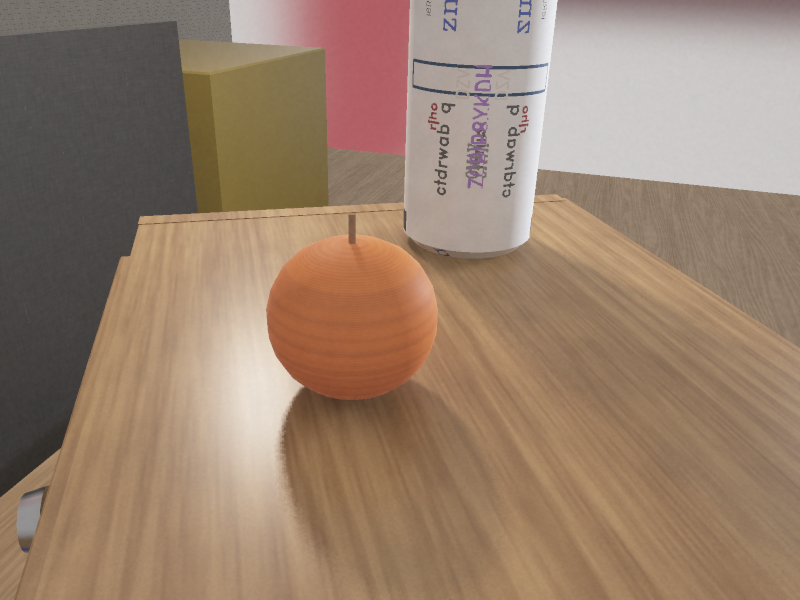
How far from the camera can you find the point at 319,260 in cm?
21.6

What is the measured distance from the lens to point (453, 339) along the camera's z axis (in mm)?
279

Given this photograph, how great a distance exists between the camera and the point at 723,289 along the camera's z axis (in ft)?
9.454

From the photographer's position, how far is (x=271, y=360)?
260 millimetres

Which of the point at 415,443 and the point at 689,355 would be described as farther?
the point at 689,355

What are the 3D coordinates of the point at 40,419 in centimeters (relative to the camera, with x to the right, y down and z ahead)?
(-49.4, 16.4, 91.7)

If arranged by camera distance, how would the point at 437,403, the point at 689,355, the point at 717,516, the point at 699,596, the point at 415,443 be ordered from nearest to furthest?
the point at 699,596 < the point at 717,516 < the point at 415,443 < the point at 437,403 < the point at 689,355

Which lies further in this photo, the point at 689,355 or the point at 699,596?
the point at 689,355

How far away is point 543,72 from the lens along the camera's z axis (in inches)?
12.88

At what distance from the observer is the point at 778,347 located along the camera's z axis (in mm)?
280

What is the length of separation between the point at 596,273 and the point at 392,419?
0.167 metres

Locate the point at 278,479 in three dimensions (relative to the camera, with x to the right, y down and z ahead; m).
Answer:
(-0.036, 0.054, 0.199)

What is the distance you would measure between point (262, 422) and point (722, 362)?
0.595 ft

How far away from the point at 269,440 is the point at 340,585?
6.3 centimetres

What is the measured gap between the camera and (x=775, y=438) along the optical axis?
0.734 feet

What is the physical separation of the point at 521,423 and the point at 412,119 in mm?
181

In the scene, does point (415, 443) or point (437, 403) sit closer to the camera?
point (415, 443)

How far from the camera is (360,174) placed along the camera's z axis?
4384 millimetres

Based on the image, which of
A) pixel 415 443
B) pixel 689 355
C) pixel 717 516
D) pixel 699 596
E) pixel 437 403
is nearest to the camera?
pixel 699 596

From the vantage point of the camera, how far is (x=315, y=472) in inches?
7.97

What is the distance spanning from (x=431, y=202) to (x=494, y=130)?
49 millimetres

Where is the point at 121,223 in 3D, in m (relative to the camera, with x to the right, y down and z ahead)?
(-0.423, -0.116, 1.015)

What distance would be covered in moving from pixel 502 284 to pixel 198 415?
6.48 inches
